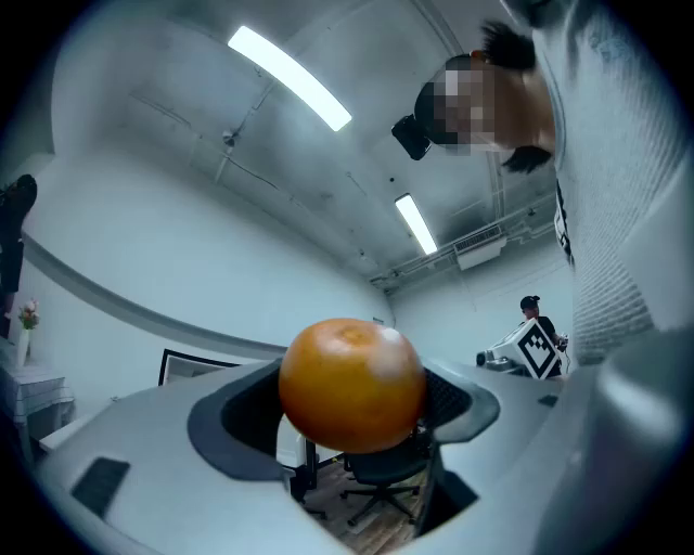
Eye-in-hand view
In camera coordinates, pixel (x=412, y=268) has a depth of 3.197 m.
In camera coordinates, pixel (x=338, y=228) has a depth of 2.419 m.
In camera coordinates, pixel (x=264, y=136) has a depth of 1.382 m.
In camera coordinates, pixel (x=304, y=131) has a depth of 1.417 m.
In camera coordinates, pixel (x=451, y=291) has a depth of 3.008 m.
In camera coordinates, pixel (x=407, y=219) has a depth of 1.882 m.
